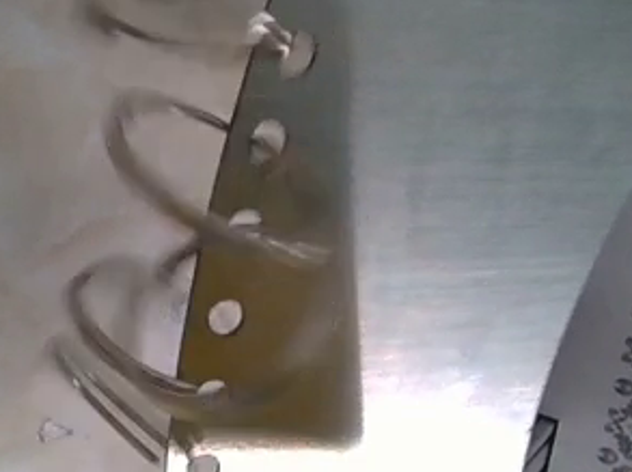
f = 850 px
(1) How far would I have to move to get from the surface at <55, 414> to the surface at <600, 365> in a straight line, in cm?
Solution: The distance is about 55.2 centimeters.
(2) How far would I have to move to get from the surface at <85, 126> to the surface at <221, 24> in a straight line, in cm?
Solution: The distance is about 5.2 centimeters.
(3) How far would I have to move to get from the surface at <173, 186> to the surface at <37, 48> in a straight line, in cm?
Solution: The distance is about 5.7 centimeters.
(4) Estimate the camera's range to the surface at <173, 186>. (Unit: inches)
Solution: Depth: 8.3 inches.
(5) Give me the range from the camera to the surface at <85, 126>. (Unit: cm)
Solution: The depth is 17.9 centimeters.
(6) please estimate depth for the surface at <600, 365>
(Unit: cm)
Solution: Somewhere near 66.8 centimeters.
